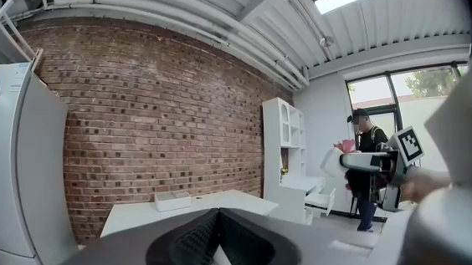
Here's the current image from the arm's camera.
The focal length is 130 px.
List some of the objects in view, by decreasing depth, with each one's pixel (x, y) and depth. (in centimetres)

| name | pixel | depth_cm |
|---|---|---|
| white cabinet | [284, 124] | 163.5 |
| white chair | [315, 203] | 108.3 |
| white box | [166, 201] | 82.5 |

